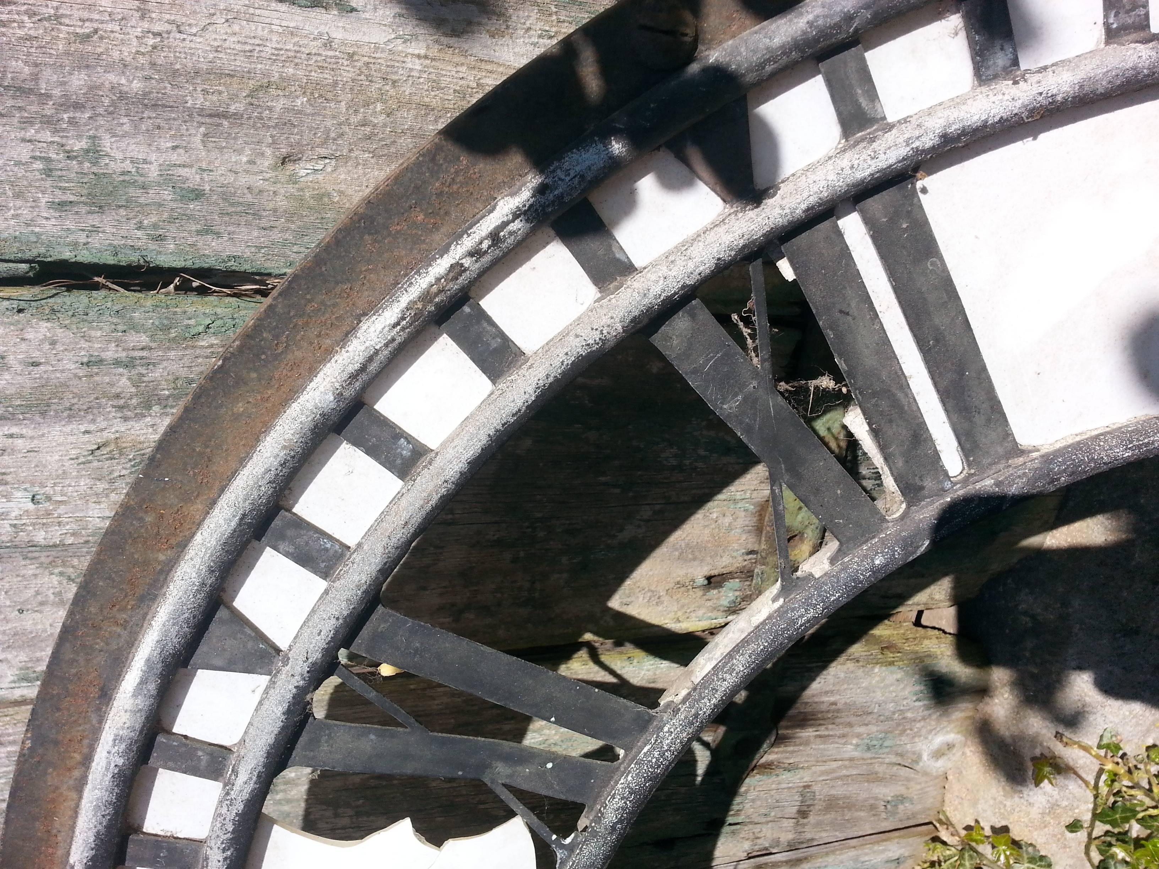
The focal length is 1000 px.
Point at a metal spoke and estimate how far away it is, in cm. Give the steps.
Pixel: (770, 394)
Edge pixels: (758, 257), (786, 579)
Apparent size = √((786 − 758)² + (579 − 257)²) = 323 px
Physical size ≈ 17.5 cm
Depth = focal length × physical size / apparent size = 1000 × 17.5 / 323 = 54.2 cm
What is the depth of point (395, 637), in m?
0.541
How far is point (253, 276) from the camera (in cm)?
63.9
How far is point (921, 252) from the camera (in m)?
0.531
